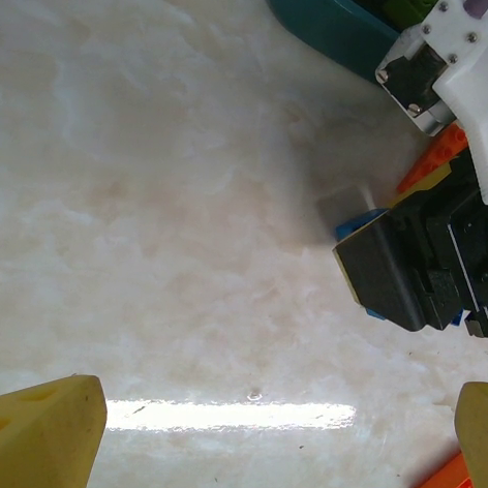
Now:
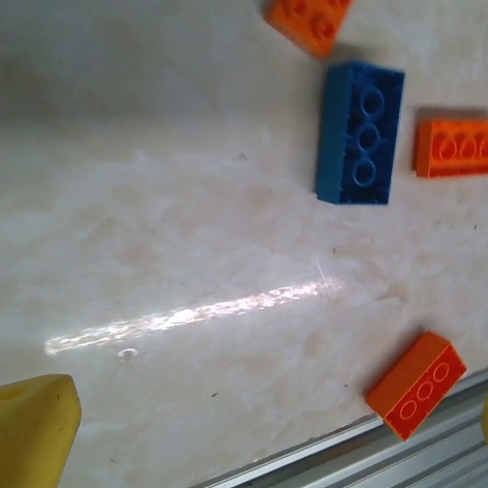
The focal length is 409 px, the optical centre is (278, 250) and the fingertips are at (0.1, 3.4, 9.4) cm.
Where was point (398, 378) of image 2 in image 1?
[441, 481]
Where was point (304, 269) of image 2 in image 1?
[387, 362]
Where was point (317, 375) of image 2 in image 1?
[379, 457]
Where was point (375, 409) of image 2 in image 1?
out of view
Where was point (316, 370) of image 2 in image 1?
[379, 452]
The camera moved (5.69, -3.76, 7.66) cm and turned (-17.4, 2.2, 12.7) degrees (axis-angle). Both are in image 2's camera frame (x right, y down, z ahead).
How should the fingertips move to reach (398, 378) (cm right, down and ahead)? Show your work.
Same point in image 1: (441, 481)
Lens distortion: small
Without the rotation = (441, 481) rotated by (17.4, -2.2, -12.7) degrees = (437, 303)
Disparity in y = 303 - 378 = -75 px
Pixels from centre = 303 - 250 = 53 px
Depth = (focal length * move down - pixels from centre * move ahead) / disparity = (409 * (-3.76) - 53 * 7.66) / (-75) = (-1537.84 - 405.98) / (-75) = -1943.82 / (-75) = 25.9 cm
Right of the camera = (x - centre x) * depth / focal length = (398 - 278) * 25.9 / 409 = 7.6 cm
Down from the camera = (y - centre y) * depth / focal length = (378 - 250) * 25.9 / 409 = 8.1 cm
Offset = (right, down, depth) - fingertips = (7.6, 8.1, 25.9) - (0.1, 3.4, 9.4) = (7.5, 4.7, 16.5) cm
Is that point where the fingertips would close? no
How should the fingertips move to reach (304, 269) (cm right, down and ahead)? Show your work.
Same point in image 1: (387, 362)
Lens distortion: small
Without the rotation = (387, 362) rotated by (17.4, -2.2, -12.7) degrees = (375, 212)
Disparity in x = 375 - 304 = 71 px
Pixels from centre = 375 - 278 = 97 px
Depth = (focal length * move right - pixels from centre * move ahead) / disparity = (409 * 5.69 - 97 * 7.66) / 71 = (2327.21 - 743.02) / 71 = 1584.19 / 71 = 22.3 cm
Right of the camera = (x - centre x) * depth / focal length = (304 - 278) * 22.3 / 409 = 1.4 cm
Down from the camera = (y - centre y) * depth / focal length = (269 - 250) * 22.3 / 409 = 1.0 cm
Offset = (right, down, depth) - fingertips = (1.4, 1.0, 22.3) - (0.1, 3.4, 9.4) = (1.3, -2.4, 12.9) cm
Is that point where the fingertips would close? no
